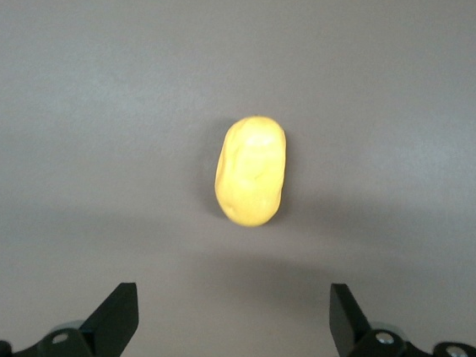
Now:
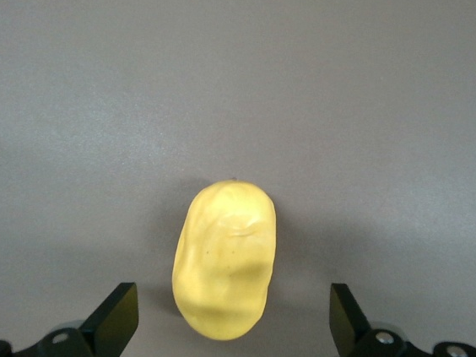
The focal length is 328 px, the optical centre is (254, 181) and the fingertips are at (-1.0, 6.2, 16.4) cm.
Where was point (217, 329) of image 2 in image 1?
[246, 216]
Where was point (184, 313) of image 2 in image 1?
[224, 207]
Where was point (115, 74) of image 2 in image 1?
[167, 44]
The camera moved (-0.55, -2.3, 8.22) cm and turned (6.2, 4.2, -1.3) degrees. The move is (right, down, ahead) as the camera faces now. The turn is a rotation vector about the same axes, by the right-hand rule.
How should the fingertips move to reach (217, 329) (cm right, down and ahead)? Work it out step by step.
In image 1: (246, 216)
Lens distortion: small
Corrected for the turn = (246, 216) rotated by (-6.2, -4.2, 1.3) degrees = (220, 252)
Disparity in y = 252 - 329 = -77 px
Pixels from centre = 252 - 181 = 71 px
Depth = (focal length * move down - pixels from centre * move ahead) / disparity = (328 * (-2.3) - 71 * 8.22) / (-77) = (-754.4 - 583.62) / (-77) = -1338.02 / (-77) = 17.4 cm
Right of the camera = (x - centre x) * depth / focal length = (217 - 254) * 17.4 / 328 = -2.0 cm
Down from the camera = (y - centre y) * depth / focal length = (329 - 181) * 17.4 / 328 = 7.9 cm
From the fingertips = (right, down, depth) - fingertips = (-2.0, 7.9, 17.4) - (-1.0, 6.2, 16.4) = (-1.0, 1.7, 1.0) cm
Is that point where the fingertips would close? maybe
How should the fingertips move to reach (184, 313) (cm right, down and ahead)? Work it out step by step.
In image 1: (224, 207)
Lens distortion: small
Corrected for the turn = (224, 207) rotated by (-6.2, -4.2, 1.3) degrees = (198, 243)
Disparity in y = 243 - 313 = -70 px
Pixels from centre = 243 - 181 = 62 px
Depth = (focal length * move down - pixels from centre * move ahead) / disparity = (328 * (-2.3) - 62 * 8.22) / (-70) = (-754.4 - 509.64) / (-70) = -1264.04 / (-70) = 18.1 cm
Right of the camera = (x - centre x) * depth / focal length = (184 - 254) * 18.1 / 328 = -3.9 cm
Down from the camera = (y - centre y) * depth / focal length = (313 - 181) * 18.1 / 328 = 7.3 cm
From the fingertips = (right, down, depth) - fingertips = (-3.9, 7.3, 18.1) - (-1.0, 6.2, 16.4) = (-2.9, 1.1, 1.7) cm
Is that point where the fingertips would close? maybe
